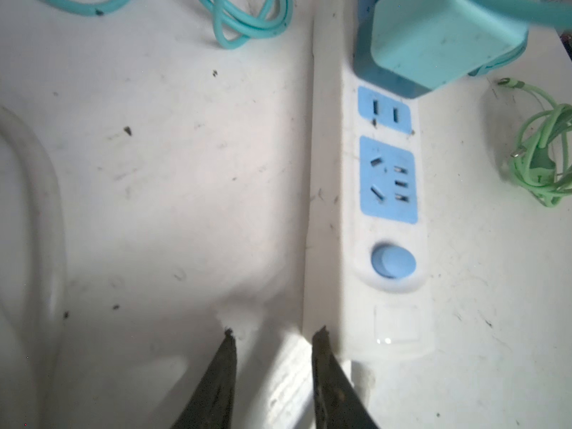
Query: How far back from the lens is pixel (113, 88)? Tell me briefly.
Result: The camera is 9.2 centimeters from pixel (113, 88).
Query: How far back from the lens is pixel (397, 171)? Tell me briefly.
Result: The camera is 11.4 centimeters from pixel (397, 171).
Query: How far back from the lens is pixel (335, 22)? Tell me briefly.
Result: The camera is 12.0 centimeters from pixel (335, 22).
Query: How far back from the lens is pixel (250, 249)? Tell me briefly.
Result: The camera is 10.7 centimeters from pixel (250, 249).
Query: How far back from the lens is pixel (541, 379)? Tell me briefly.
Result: The camera is 18.6 centimeters from pixel (541, 379).
